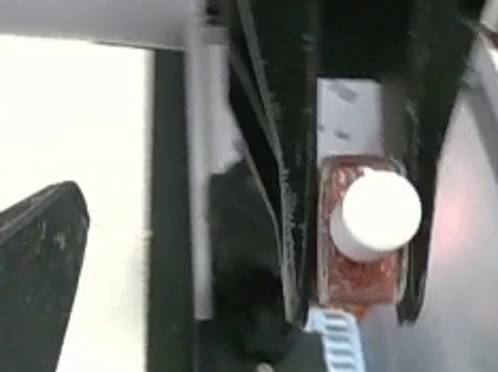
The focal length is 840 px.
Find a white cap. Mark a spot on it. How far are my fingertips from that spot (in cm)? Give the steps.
Where the fingertips would meet: pixel (330, 200), depth: about 14.9 cm
White cap: pixel (379, 213), depth: about 18.1 cm
Forward = object depth - fingertip depth = 18.1 - 14.9 = 3.2 cm
Right of the fingertips: about 1.0 cm
Down from the fingertips: about 0.7 cm
Distance = sqrt(forward^2 + right^2 + down^2) = sqrt(3.2^2 + 1.0^2 + 0.7^2) = 3.4 cm
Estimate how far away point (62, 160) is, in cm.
70.4
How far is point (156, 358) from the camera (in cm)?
61.3
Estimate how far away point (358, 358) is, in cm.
65.5
